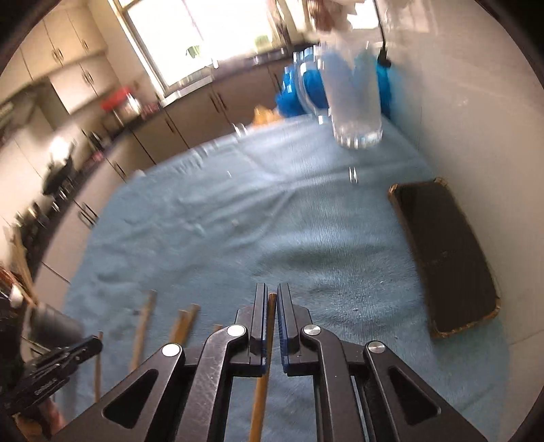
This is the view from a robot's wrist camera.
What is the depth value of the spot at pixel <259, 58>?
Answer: 101.8 centimetres
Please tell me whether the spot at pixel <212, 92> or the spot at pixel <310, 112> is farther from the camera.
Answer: The spot at pixel <212, 92>
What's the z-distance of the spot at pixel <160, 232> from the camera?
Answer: 28.6 centimetres
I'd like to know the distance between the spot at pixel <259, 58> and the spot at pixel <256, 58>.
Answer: 5.9 centimetres
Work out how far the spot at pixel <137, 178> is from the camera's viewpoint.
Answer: 47.3 centimetres
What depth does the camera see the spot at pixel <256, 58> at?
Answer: 105.3 centimetres
